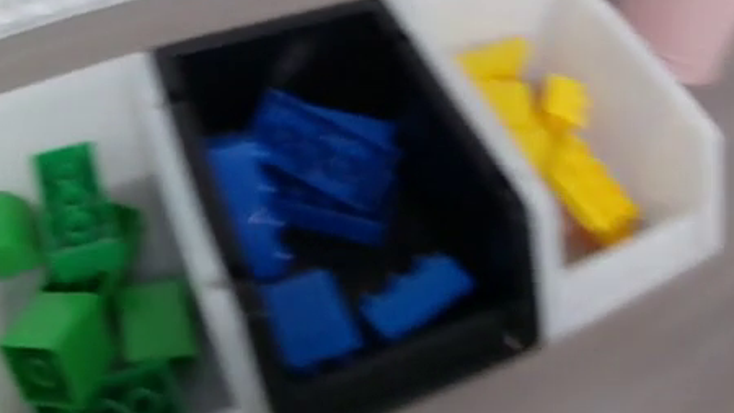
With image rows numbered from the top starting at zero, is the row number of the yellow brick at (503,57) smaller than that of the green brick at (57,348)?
Yes
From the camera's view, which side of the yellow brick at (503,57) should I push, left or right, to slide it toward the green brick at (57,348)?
Right
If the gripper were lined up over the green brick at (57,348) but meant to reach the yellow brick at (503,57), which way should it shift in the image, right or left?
Right
